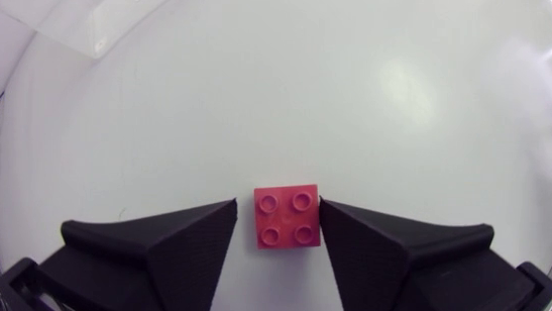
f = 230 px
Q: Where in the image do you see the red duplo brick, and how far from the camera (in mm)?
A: 287,217, 115 mm
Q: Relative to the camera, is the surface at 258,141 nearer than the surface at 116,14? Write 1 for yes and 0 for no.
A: 1
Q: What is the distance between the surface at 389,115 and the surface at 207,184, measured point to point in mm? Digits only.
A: 120
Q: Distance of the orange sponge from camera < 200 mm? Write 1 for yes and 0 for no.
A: can't see any orange sponge
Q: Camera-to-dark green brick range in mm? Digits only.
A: not in the image
